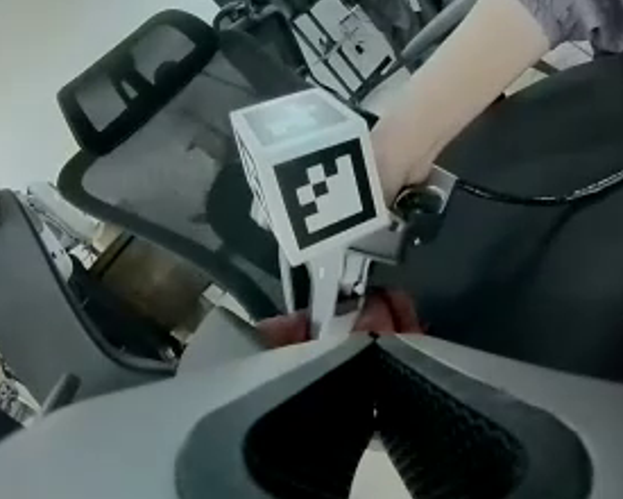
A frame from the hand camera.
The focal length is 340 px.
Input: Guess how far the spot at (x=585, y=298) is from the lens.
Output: I'd estimate 22.7 centimeters.
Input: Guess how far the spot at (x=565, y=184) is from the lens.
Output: I'd estimate 29.1 centimeters.
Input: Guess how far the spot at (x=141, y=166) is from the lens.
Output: I'd estimate 60.4 centimeters.
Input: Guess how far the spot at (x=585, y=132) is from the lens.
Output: I'd estimate 29.3 centimeters.
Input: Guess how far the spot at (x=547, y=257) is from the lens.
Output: I'd estimate 27.4 centimeters.
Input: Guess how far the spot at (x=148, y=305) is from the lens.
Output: I'd estimate 213.5 centimeters.
